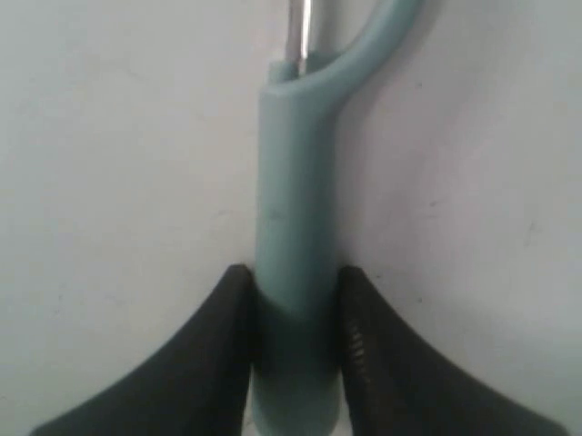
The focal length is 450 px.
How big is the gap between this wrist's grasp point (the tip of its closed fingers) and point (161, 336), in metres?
0.036

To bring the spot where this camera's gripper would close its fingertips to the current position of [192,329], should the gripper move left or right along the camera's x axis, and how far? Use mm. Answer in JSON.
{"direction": "left", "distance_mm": 20}

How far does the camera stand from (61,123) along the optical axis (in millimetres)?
101

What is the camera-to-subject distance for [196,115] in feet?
0.332

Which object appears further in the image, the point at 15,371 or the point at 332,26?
the point at 15,371

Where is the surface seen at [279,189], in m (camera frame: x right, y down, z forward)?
(-0.002, -0.002, 0.101)

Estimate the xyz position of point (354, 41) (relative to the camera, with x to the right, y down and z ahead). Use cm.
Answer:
(1.4, -3.3, 9.5)

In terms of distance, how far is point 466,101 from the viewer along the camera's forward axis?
0.101m

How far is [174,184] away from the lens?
0.107m

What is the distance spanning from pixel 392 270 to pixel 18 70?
0.322ft

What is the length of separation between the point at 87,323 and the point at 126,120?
57mm

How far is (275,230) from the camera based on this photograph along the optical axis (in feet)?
0.340

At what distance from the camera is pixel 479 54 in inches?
3.85

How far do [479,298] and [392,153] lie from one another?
0.047 metres

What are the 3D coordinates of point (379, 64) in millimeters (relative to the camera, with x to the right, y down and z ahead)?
(19, -29, 97)

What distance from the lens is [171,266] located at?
4.50 inches

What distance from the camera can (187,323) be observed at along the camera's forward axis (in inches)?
3.51

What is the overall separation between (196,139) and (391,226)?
0.052 metres

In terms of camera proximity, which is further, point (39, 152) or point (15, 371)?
point (15, 371)

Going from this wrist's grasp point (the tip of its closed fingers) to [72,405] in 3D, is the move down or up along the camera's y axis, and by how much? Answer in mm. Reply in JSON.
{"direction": "down", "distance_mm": 25}

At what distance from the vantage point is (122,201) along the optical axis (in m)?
0.108

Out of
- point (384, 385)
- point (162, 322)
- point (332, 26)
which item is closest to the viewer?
point (384, 385)

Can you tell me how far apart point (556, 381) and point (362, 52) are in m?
0.108

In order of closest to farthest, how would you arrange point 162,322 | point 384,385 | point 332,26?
point 384,385 < point 332,26 < point 162,322

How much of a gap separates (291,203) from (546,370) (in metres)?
0.090

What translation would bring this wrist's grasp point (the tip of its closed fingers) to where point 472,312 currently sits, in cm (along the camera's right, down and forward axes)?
(4.7, -0.4, 0.0)
